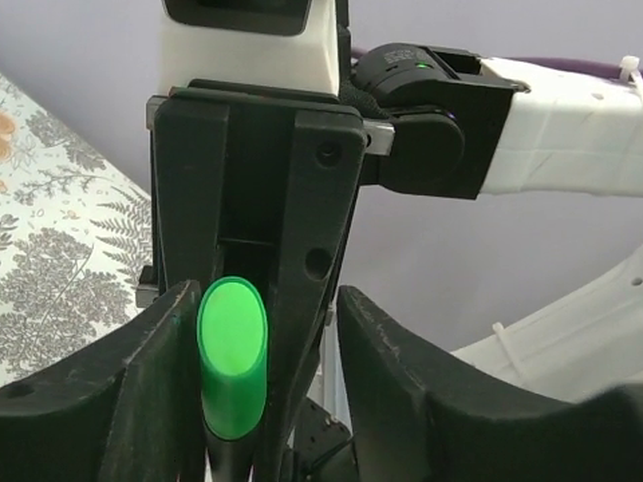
Between the surface at <42, 316> and the surface at <623, 214>, the one that lies farther from the camera is the surface at <623, 214>.
The image puts the surface at <417, 94> at a depth of 23.0 cm.
In camera coordinates, the surface at <571, 234> has a depth of 65.8 cm.
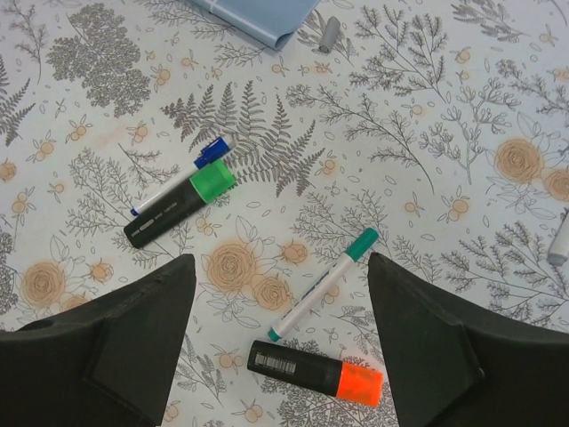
The image puts the surface at <104, 47> at a depth of 34.4 cm.
In camera coordinates, the surface at <300, 25> has a depth of 33.1 cm.
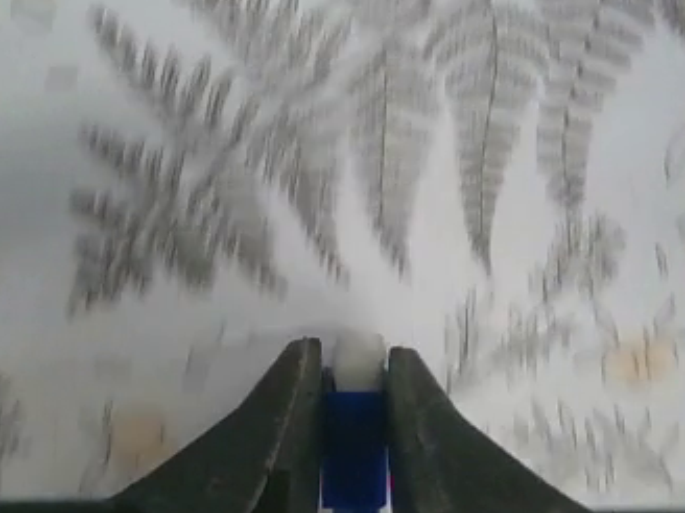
The image puts the surface at <157, 345> at a depth of 15.8 cm.
In camera coordinates, the surface at <533, 336> has a depth of 17.5 cm.
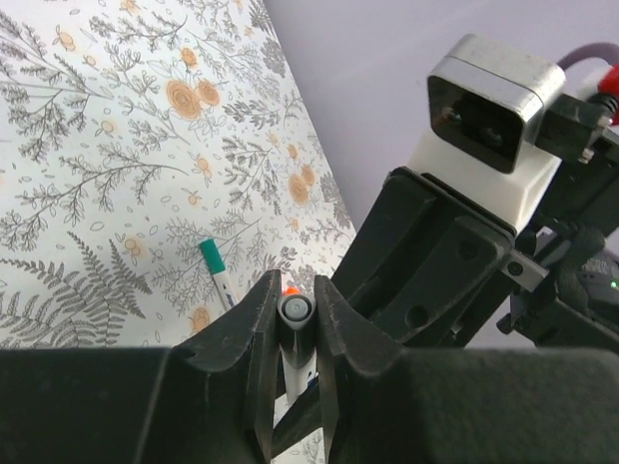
The image puts the surface at <47, 55> at a depth of 27.1 cm.
In camera coordinates, the surface at <312, 300> has a depth of 11.9 cm.
